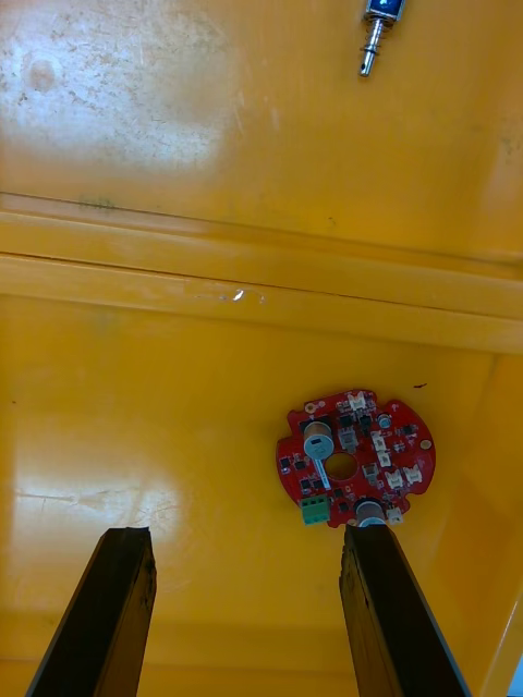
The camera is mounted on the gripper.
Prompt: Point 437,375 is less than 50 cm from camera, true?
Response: yep

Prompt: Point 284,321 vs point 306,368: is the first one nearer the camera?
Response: yep

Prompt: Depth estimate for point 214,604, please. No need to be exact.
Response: Its depth is about 29 cm.

